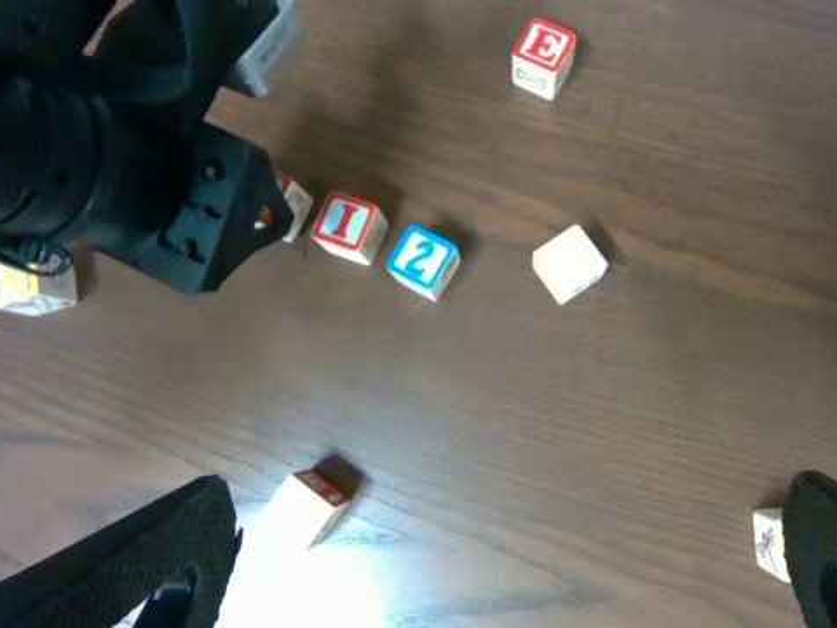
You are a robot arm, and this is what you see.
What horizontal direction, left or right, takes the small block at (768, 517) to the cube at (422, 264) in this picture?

left

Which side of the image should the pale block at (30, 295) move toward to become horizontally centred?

right

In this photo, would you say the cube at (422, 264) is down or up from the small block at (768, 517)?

up

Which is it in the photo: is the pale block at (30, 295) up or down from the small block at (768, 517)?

up

